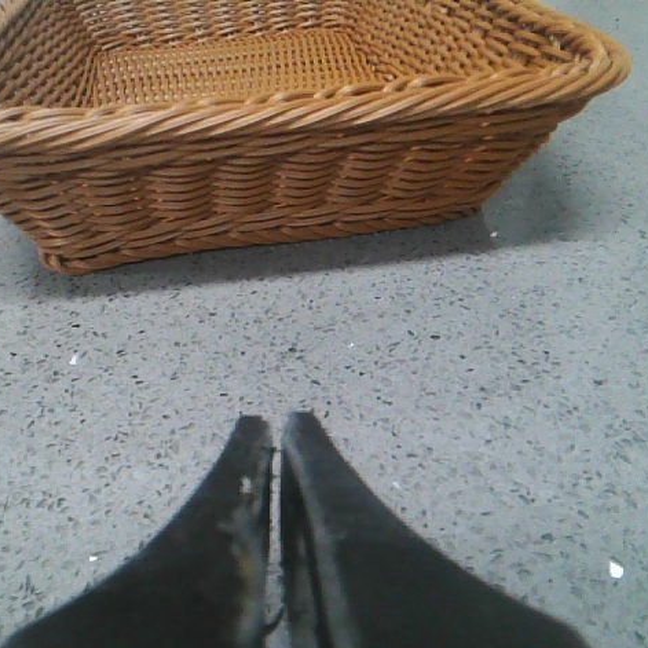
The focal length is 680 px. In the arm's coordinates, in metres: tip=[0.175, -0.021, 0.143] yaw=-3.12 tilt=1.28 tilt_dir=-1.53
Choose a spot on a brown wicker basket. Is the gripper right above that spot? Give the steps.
Brown wicker basket: pixel (241, 165)
Spot straight below the gripper: (270, 624)
Error right in the image ~ -0.008 m
Error up in the image ~ 0.127 m
Image right, in the arm's axes = (cos(yaw), sin(yaw)) = (cos(-3.12), sin(-3.12)) = (-1.000, -0.022)
Image up, in the arm's axes = (-sin(yaw), cos(yaw)) = (0.022, -1.000)
Move = error right * image right + error up * image up = -0.008 * (-1.000, -0.022) + 0.127 * (0.022, -1.000) = (0.011, -0.127) m
Target = tip + move = (0.175, -0.021) + (0.011, -0.127) = (0.186, -0.148) m
Length of the move = sqrt(0.011**2 + (-0.127)**2) = 0.127 m
Lined up (within 0.02 m)? 0.127 >= 0.02, so no
